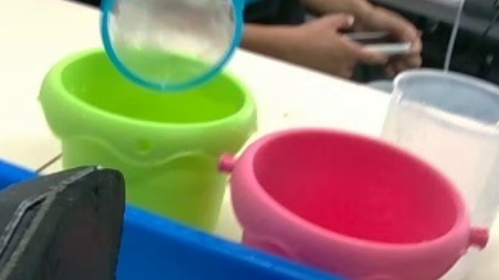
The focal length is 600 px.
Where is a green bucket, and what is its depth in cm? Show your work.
Position in the image: (166, 138)
Edge pixels: (42, 88), (220, 154)
Size in pixels = √((220 − 42)² + (154 − 88)²) = 190 px
Actual size ≈ 9.1 cm
Distance from the camera = focal length × actual size / size in pixels = 600 × 9.1 / 190 = 28.7 cm
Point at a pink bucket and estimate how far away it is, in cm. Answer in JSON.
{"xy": [346, 204], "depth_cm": 32.7}
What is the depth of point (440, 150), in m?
0.33
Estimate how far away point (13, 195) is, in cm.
7.5
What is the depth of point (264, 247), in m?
0.25
